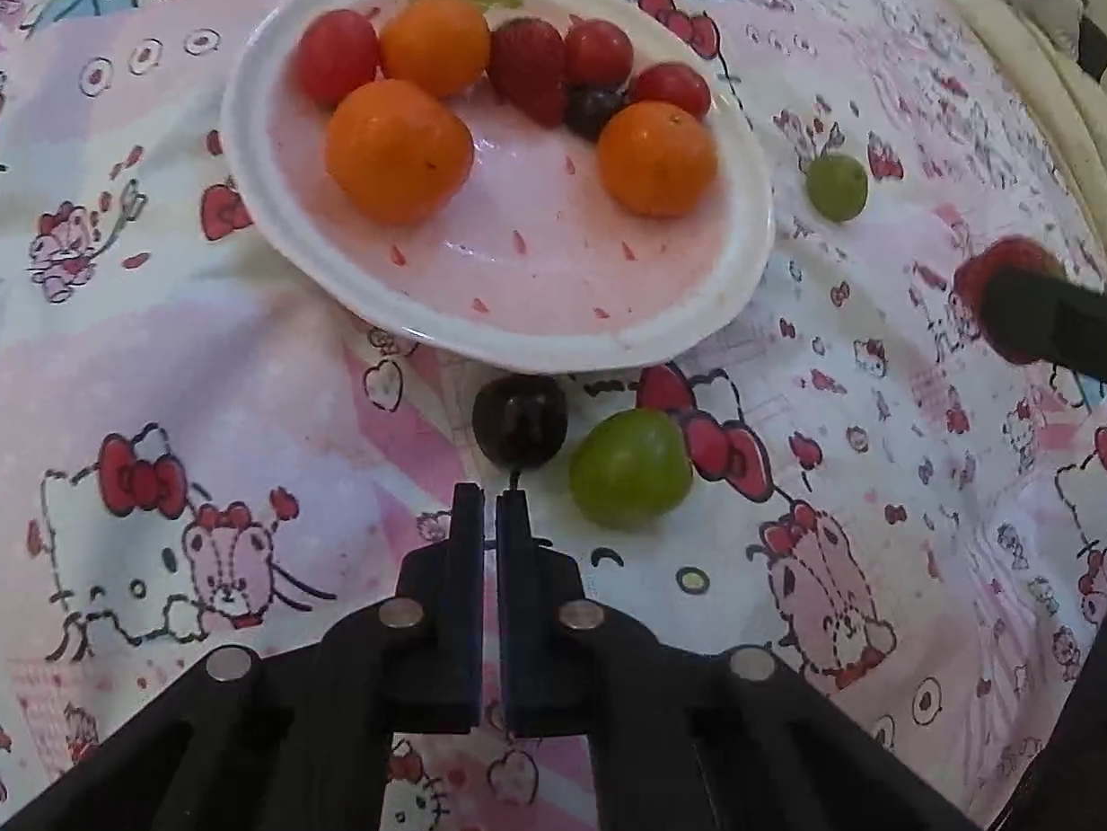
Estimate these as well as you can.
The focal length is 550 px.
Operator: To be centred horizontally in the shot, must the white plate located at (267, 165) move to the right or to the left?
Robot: right
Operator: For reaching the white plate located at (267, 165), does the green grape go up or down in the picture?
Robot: up
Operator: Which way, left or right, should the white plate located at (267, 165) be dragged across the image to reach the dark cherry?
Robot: right
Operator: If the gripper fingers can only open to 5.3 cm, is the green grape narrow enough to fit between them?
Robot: yep
